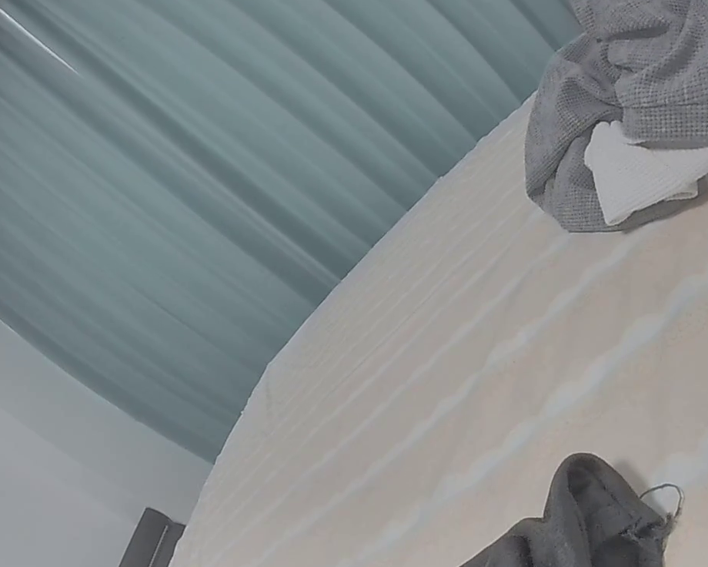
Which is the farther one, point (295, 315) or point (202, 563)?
point (295, 315)

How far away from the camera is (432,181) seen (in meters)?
1.469

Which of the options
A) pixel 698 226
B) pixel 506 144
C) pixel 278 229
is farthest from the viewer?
pixel 278 229

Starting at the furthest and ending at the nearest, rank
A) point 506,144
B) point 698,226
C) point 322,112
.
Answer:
point 322,112
point 506,144
point 698,226

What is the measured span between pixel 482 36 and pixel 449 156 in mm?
426

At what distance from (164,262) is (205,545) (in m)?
1.444

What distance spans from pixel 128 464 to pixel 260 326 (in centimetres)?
124.4

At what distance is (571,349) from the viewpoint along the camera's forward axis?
196 millimetres

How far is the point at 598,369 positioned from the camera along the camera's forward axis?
0.551ft

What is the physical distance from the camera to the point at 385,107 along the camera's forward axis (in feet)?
4.598

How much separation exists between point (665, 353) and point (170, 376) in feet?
7.773

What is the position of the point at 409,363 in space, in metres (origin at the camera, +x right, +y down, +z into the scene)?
(0.052, 0.076, 0.385)

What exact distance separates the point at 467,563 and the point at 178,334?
2.103m

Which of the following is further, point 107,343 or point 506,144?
point 107,343

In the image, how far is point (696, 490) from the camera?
8.7cm

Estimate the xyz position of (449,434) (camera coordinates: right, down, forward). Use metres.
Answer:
(0.059, 0.096, 0.240)

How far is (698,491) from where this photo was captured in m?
0.086

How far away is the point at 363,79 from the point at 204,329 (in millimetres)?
1307

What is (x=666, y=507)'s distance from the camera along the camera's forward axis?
92 mm

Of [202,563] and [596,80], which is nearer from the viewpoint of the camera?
[596,80]

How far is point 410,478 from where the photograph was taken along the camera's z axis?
24.3cm

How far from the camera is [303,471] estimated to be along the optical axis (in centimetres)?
43.6

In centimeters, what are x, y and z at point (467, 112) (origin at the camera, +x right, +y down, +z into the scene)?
(35.7, -60.4, 134.6)
